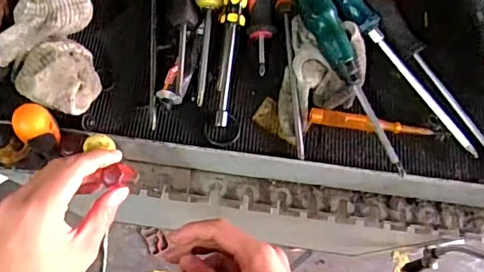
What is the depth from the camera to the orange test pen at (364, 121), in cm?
44.2
